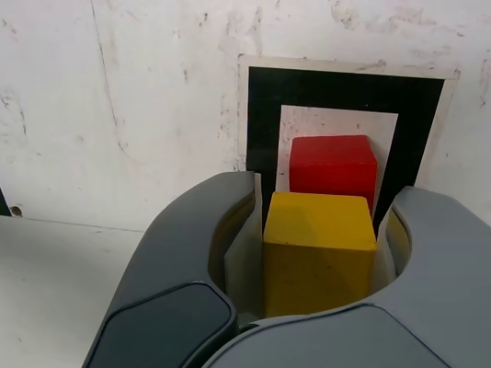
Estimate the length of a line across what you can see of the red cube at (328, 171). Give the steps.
Real size ≈ 3.8 cm
Opposite edges: (288, 169), (376, 174)
Apparent size = √((376 − 288)² + (174 − 169)²) = 88 px
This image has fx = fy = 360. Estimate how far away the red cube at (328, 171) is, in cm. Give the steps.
Depth = focal length × real size ÷ apparent size = 360 × 3.8 ÷ 88 = 15.5 cm
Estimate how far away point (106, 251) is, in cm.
26.0
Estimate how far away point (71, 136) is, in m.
0.216
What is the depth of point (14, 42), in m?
0.191
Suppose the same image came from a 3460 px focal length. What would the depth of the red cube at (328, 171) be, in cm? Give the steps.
Depth = focal length × real size ÷ apparent size = 3460 × 3.8 ÷ 88 = 149.4 cm
